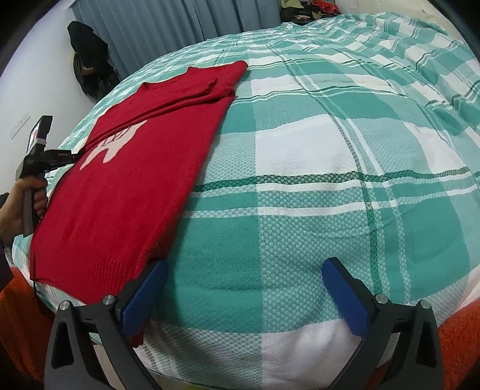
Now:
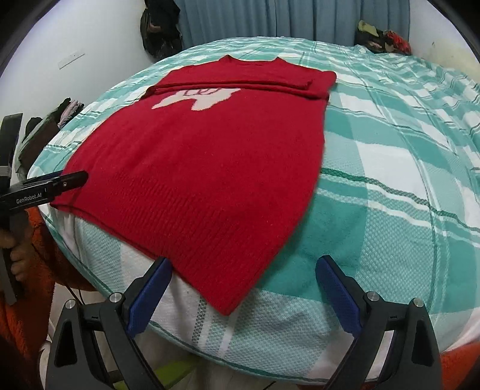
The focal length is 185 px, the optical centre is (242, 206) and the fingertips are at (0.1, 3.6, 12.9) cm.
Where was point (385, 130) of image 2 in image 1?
[299, 102]
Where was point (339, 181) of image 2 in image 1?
[222, 193]
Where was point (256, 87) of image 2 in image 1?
[160, 112]
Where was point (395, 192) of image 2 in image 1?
[302, 180]
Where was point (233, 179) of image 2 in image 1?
[125, 228]
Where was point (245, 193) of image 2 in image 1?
[131, 240]
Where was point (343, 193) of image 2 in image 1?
[226, 207]
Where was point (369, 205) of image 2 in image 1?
[259, 212]
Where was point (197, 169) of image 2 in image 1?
[103, 226]
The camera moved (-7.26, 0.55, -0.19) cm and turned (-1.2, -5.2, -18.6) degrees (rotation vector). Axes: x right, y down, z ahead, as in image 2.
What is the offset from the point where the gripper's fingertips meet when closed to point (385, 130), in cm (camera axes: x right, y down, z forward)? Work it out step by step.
In image 1: (299, 102)
Lens distortion: too large to triangulate
Estimated depth ≈ 18.1 cm
Right of the camera ≈ 19.6 cm
Down from the camera ≈ -10.4 cm
Offset = (right, down, depth) - fingertips = (19.6, -10.4, 18.1) - (0.1, 3.6, 12.9) = (19.5, -14.0, 5.2) cm
Is that point where the fingertips would close? no
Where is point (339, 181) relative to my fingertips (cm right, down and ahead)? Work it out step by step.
In image 1: (222, 193)
Lens distortion: too large to triangulate
Estimated depth ≈ 12.7 cm
Right of the camera ≈ 7.4 cm
Down from the camera ≈ -1.9 cm
Offset = (right, down, depth) - fingertips = (7.4, -1.9, 12.7) - (0.1, 3.6, 12.9) = (7.3, -5.5, -0.2) cm
Is that point where the fingertips would close? no
